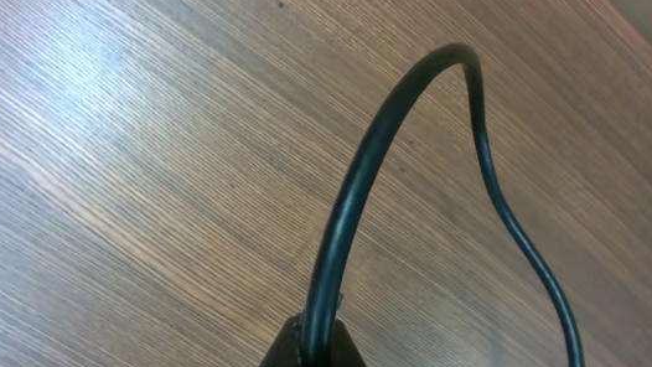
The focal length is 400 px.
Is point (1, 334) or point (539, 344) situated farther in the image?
point (539, 344)

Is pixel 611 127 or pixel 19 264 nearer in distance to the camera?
pixel 19 264

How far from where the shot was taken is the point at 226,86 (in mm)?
262

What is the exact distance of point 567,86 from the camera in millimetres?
326

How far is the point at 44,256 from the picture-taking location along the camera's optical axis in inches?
9.05

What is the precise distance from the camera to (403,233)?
284 millimetres

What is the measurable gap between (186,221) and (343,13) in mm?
178

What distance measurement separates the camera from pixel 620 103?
0.337m

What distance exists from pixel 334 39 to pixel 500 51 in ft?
0.432

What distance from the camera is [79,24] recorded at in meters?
0.244

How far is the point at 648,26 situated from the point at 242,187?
357 mm

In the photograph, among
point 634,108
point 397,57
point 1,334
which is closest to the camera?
point 1,334

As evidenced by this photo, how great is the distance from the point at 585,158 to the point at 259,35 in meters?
0.270

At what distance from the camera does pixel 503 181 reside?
12.06 inches

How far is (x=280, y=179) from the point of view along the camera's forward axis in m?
0.266

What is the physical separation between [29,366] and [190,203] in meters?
0.131

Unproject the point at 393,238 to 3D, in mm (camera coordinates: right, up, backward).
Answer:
(47, -39, -282)

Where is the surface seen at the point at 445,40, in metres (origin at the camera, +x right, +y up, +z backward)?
(0.088, 0.106, -0.302)

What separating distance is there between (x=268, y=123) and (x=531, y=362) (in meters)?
0.264

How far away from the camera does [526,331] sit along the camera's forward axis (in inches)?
11.90

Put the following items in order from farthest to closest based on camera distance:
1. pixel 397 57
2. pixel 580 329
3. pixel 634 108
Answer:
pixel 634 108, pixel 580 329, pixel 397 57

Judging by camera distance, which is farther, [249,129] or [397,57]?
[397,57]

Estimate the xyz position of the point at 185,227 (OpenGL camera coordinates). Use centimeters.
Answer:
(-8.8, -2.8, -25.0)
